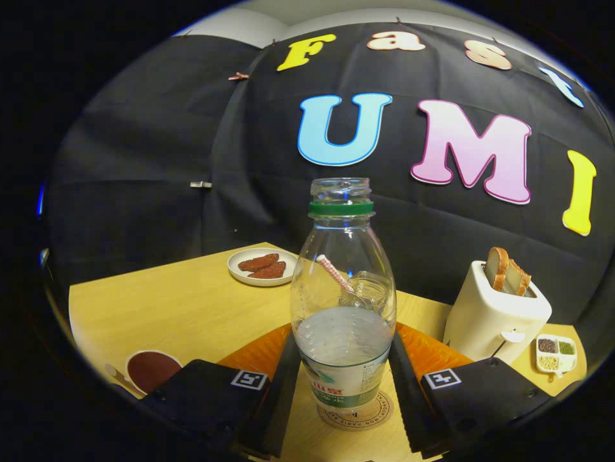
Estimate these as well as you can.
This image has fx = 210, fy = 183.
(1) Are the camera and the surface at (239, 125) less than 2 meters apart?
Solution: yep
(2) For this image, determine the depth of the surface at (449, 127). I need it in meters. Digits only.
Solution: 0.409
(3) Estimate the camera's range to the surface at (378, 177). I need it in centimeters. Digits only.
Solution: 55.1
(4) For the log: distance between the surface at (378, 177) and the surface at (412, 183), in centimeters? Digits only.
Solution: 9.9
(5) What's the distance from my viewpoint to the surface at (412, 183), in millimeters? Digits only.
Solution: 497
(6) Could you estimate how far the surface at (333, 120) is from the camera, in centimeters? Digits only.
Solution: 61.1
